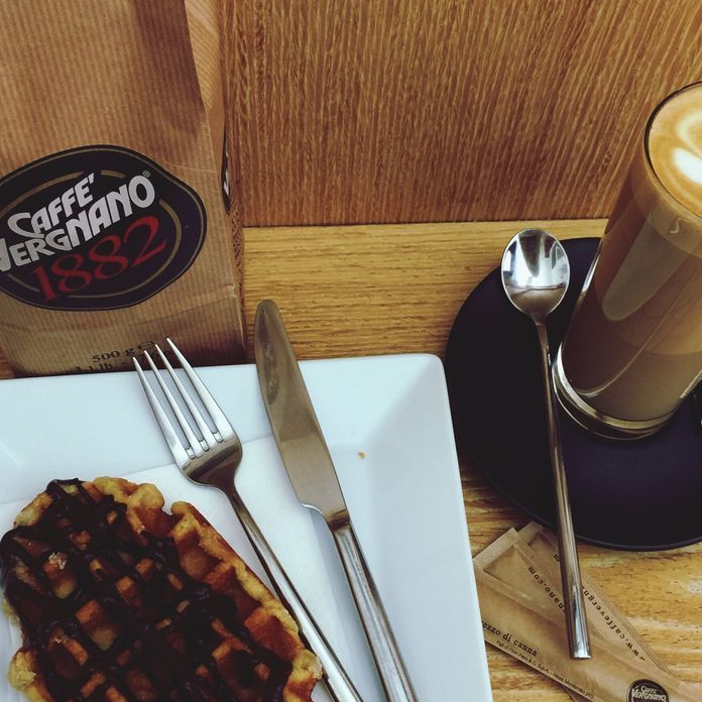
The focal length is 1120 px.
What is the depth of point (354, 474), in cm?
40.8
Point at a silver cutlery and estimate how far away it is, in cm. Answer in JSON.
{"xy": [356, 571], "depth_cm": 38.1}
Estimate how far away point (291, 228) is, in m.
0.492
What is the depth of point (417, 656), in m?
0.369
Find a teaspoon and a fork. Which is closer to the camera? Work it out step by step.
Teaspoon: at (536, 301), depth ≈ 44.5 cm
Fork: at (217, 471), depth ≈ 40.0 cm
Comparison: 40.0 < 44.5
Closer: fork
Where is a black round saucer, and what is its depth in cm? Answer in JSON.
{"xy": [597, 468], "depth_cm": 41.2}
